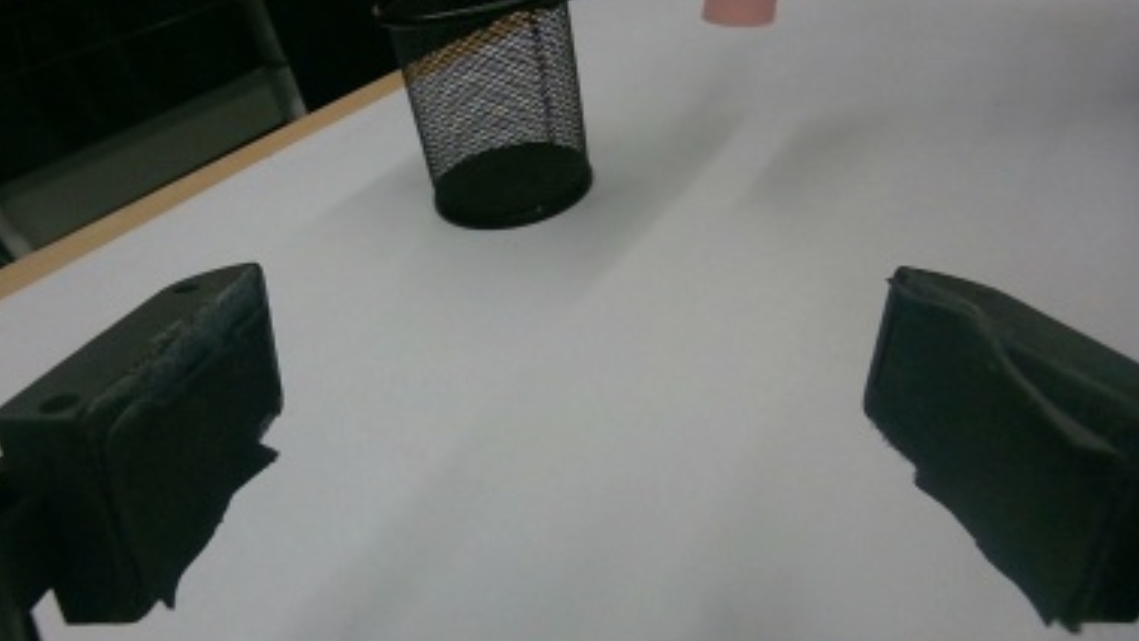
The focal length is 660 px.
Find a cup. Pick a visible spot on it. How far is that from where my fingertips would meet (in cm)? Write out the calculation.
Where the fingertips would meet: at (557, 292), depth ≈ 10.8 cm
Cup: at (478, 22), depth ≈ 25.8 cm
Forward = object depth − fingertip depth = 25.8 − 10.8 = 15.0 cm
Right of the fingertips ≈ -2.4 cm
Down from the fingertips ≈ -11.3 cm
Straight-line distance = √(forward² + right² + down²) = √(15.0² + (-2.4)² + (-11.3)²) = 18.9 cm
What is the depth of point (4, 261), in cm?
141.0
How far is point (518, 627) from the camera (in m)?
0.161
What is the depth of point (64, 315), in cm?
32.3
